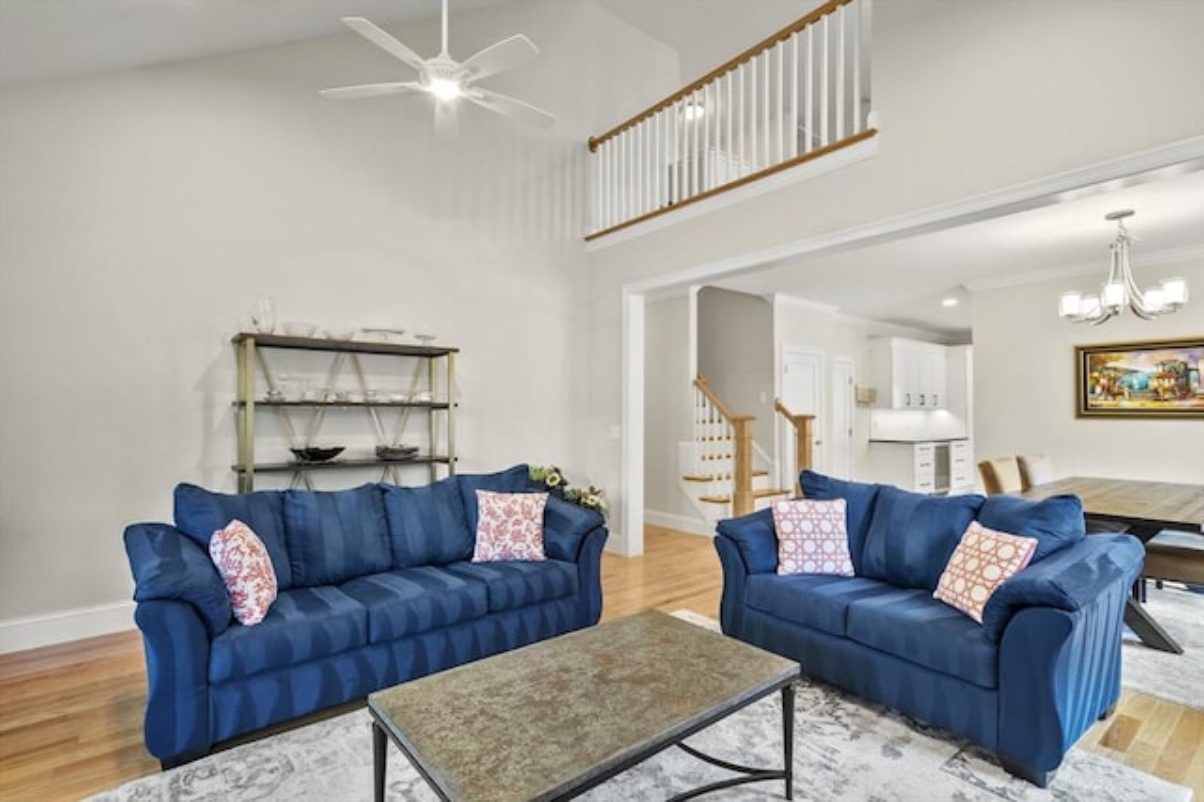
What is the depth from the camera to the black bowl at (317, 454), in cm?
416.8
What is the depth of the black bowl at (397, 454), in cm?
453.3
